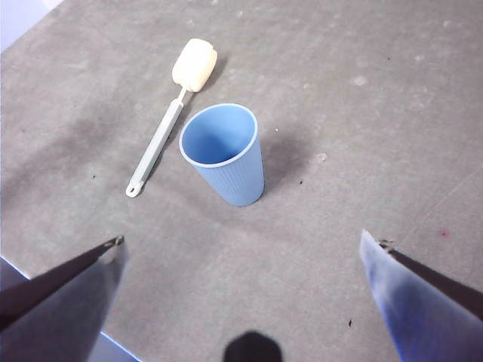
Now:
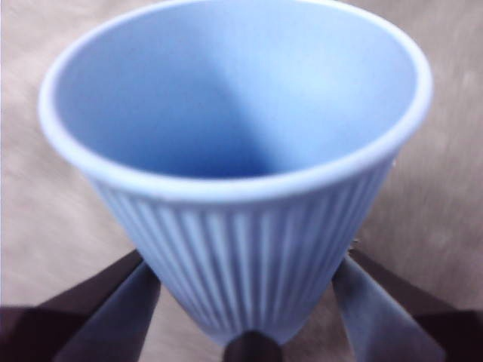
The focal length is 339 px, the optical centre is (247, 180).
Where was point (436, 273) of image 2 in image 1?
[294, 169]
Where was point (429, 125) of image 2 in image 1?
[290, 109]
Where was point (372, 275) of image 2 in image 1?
on the gripper
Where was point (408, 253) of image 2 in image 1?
[284, 165]
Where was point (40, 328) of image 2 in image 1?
on the gripper
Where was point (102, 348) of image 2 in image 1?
on the gripper
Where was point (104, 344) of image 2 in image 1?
on the gripper
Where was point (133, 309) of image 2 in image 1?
on the gripper
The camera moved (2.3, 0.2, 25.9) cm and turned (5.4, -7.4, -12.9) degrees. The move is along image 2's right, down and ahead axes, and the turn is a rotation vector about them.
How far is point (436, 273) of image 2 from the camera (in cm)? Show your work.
Same point in image 1: (294, 169)
Lens distortion: small
Corrected for the turn = (294, 169) rotated by (-5.4, 7.4, 12.9) degrees = (337, 217)
Shift in x = 337 - 436 = -99 px
Pixels from centre = 337 - 247 = 90 px
Depth = (focal length × move right - pixels from centre × move ahead) / shift = (339 × 2.3 - 90 × 25.9) / (-99) = (779.7 - 2331) / (-99) = -1551.3 / (-99) = 15.7 cm
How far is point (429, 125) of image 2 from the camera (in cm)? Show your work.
Same point in image 1: (290, 109)
Lens distortion: small
Corrected for the turn = (290, 109) rotated by (-5.4, 7.4, 12.9) degrees = (346, 157)
Shift in x = 346 - 429 = -83 px
Pixels from centre = 346 - 247 = 99 px
Depth = (focal length × move right - pixels from centre × move ahead) / shift = (339 × 2.3 - 99 × 25.9) / (-83) = (779.7 - 2564.1) / (-83) = -1784.4 / (-83) = 21.5 cm
